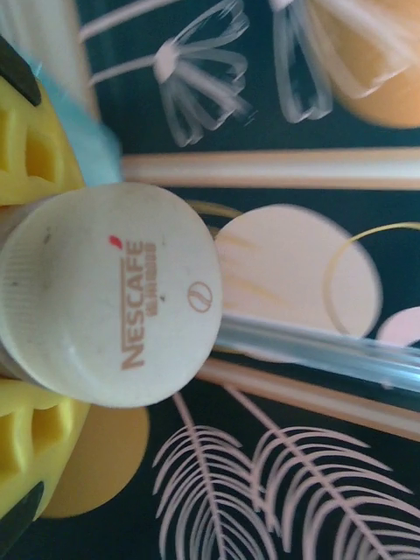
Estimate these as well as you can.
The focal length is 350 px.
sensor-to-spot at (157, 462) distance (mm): 396
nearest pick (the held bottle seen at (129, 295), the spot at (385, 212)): held bottle seen at (129, 295)
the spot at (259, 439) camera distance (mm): 407
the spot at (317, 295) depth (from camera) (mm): 487
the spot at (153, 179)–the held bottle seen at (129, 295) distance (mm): 499
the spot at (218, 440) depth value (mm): 413
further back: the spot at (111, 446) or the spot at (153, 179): spot at (153, 179)
